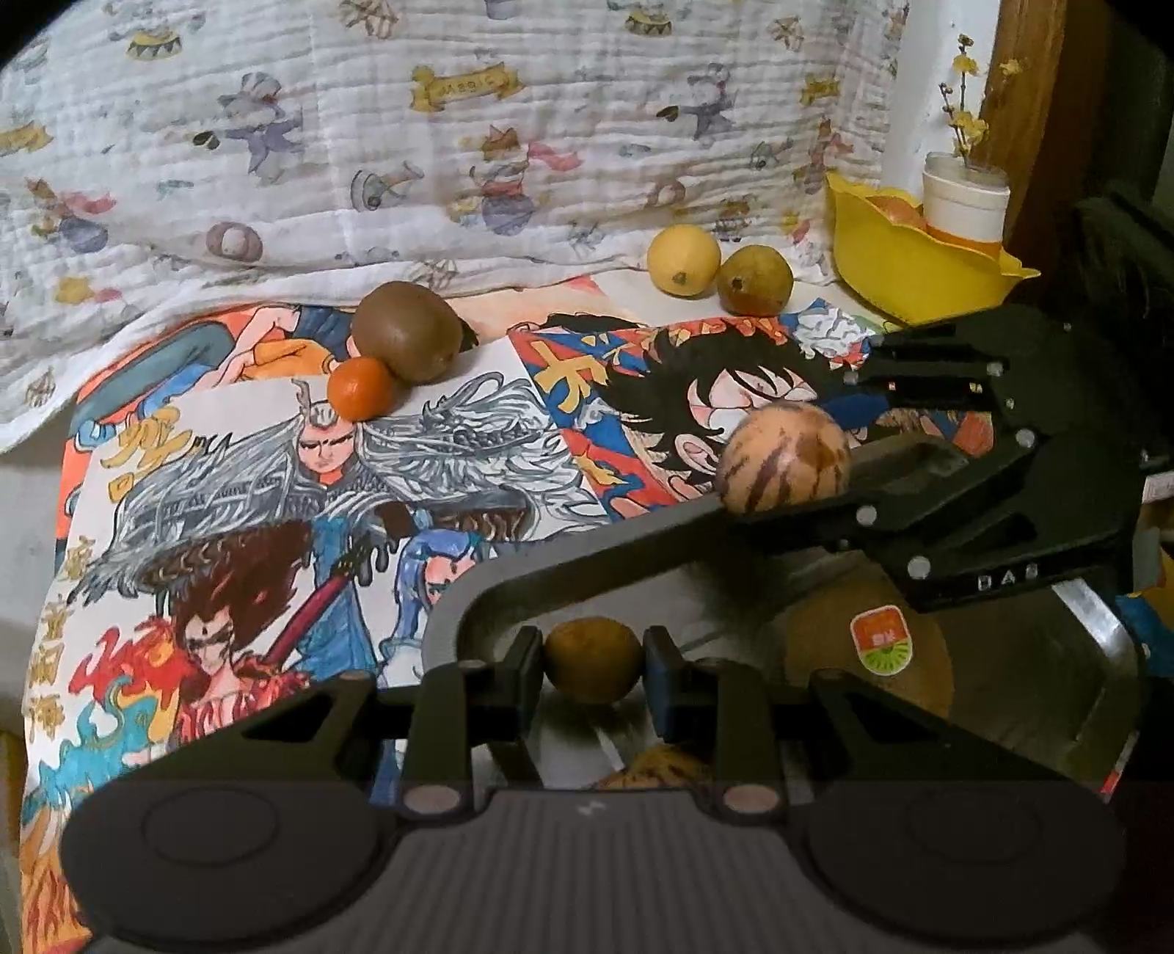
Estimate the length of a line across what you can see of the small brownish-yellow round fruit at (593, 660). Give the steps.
True span ≈ 2.5 cm
Edge pixels: (593, 617), (593, 704)
Span in the image = 704 − 617 = 87 px
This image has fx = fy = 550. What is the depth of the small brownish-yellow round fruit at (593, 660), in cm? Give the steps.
Distance = focal length × true span / span in the image = 550 × 2.5 / 87 = 15.8 cm
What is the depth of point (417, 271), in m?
0.32
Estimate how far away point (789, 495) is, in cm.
18.1
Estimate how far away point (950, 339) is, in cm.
18.2
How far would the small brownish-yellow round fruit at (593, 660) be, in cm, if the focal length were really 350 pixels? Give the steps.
Distance = focal length × true span / span in the image = 350 × 2.5 / 87 = 10.1 cm
